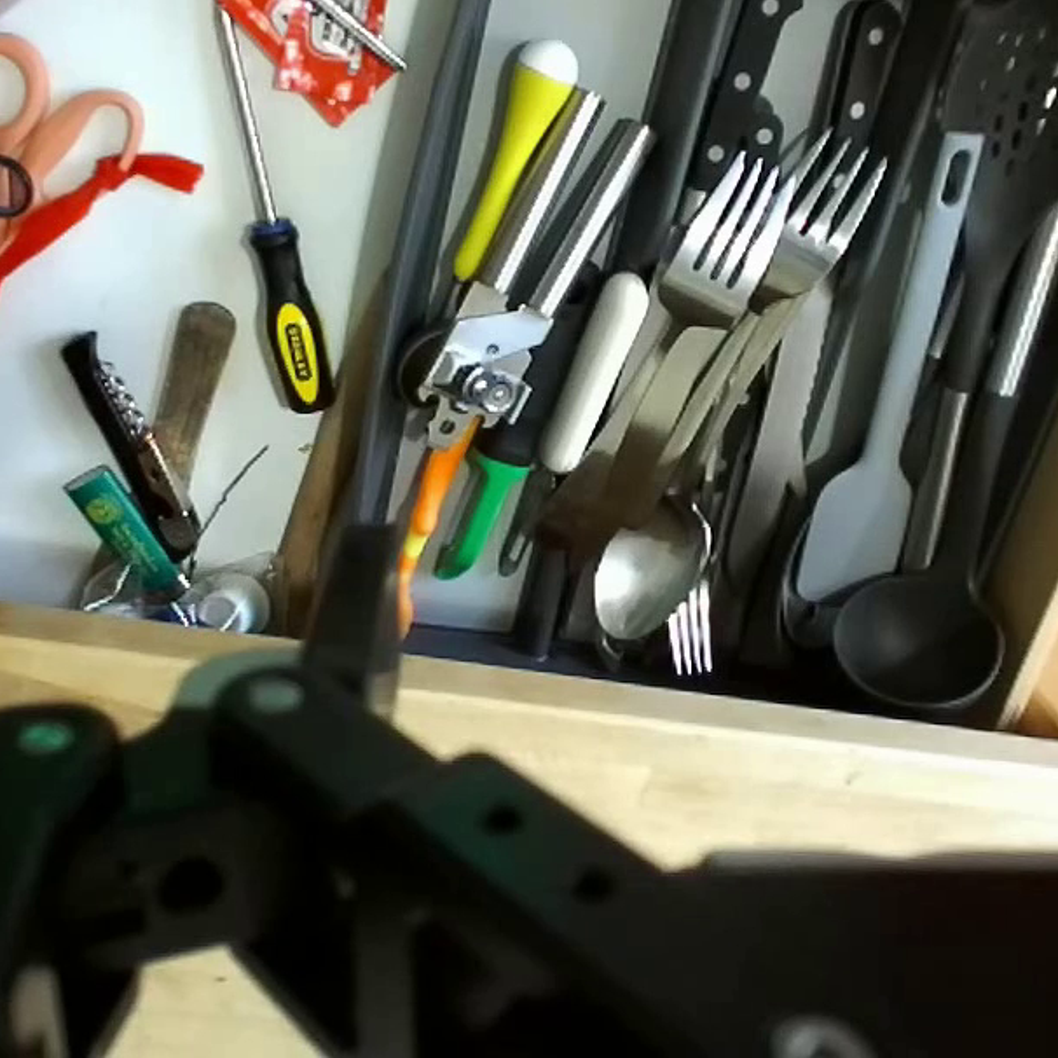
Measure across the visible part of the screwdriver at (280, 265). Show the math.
Real size ~ 18.8 cm
Edge pixels: (224, 11), (313, 412)
Size in the image = sqrt((313 - 224)**2 + (412 - 11)**2) = 411 px
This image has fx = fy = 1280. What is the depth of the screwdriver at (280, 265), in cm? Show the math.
Distance from the camera = focal length * real size / size in the image = 1280 * 18.8 / 411 = 58.5 cm
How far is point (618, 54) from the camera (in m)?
0.579
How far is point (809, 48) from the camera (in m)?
0.584
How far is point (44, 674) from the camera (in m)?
0.478
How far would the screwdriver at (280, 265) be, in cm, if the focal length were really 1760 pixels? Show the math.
Distance from the camera = focal length * real size / size in the image = 1760 * 18.8 / 411 = 80.5 cm
